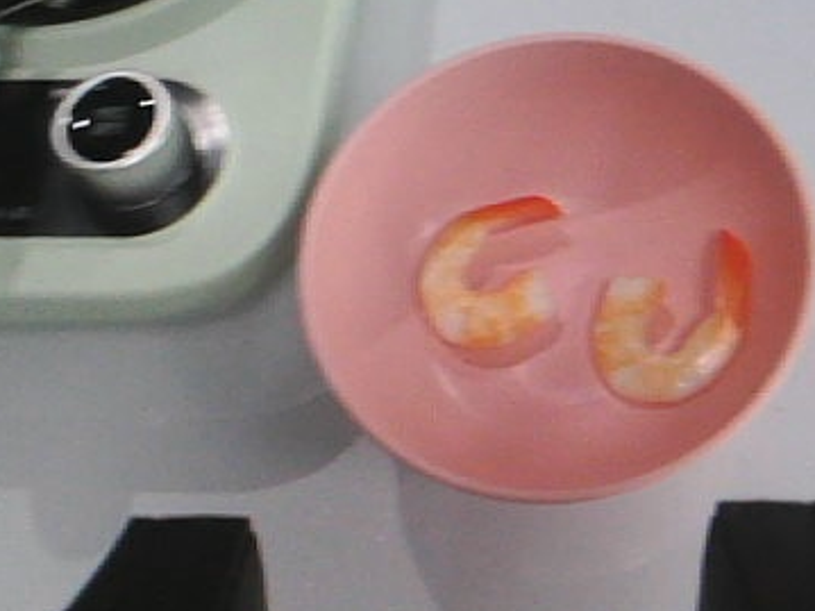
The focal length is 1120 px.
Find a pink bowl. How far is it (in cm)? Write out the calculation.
Position in the image: (654, 160)
Opposite edges: (390, 100), (723, 432)
Size in pixels = sqrt((723 - 390)^2 + (432 - 100)^2) = 470 px
Physical size ≈ 12.7 cm
Depth = focal length * physical size / size in pixels = 1120 * 12.7 / 470 = 30.3 cm
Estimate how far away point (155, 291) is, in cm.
29.9
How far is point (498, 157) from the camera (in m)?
0.33
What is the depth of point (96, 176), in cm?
29.6
